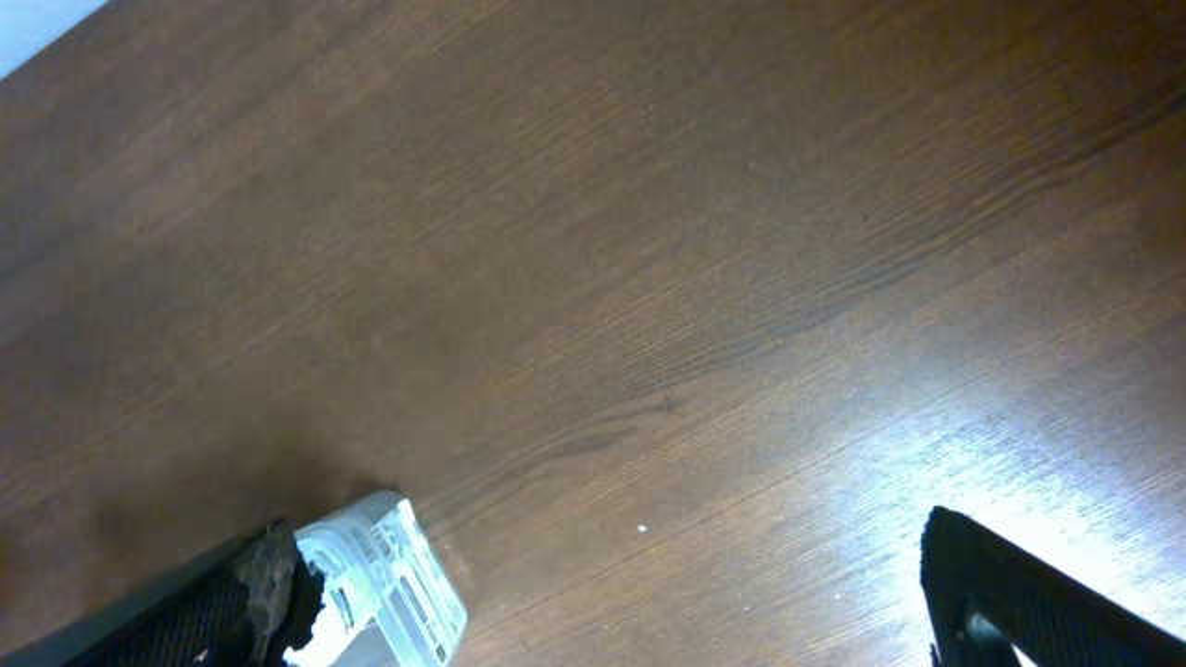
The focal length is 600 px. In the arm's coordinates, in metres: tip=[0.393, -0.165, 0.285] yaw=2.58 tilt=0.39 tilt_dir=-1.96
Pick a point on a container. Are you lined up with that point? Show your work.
Container: at (393, 619)
Going straight down, the gripper lands at: (621, 363)
Gap right in the picture ≈ -0.117 m
Gap up in the picture ≈ -0.131 m
Picture right, in the arm's axes = (cos(yaw), sin(yaw)) = (cos(2.58), sin(2.58)) = (-0.846, 0.533)
Picture up, in the arm's axes = (-sin(yaw), cos(yaw)) = (-0.533, -0.846)
Move = gap right · picture right + gap up · picture up = -0.117 · (-0.846, 0.533) + (-0.131) · (-0.533, -0.846) = (0.169, 0.048) m
New position = tip + move = (0.393, -0.165) + (0.169, 0.048) = (0.562, -0.117) m
Distance to move = √(0.169² + 0.048²) = 0.176 m
Lined up (within 0.02 m)? 0.176 ≥ 0.02, so no
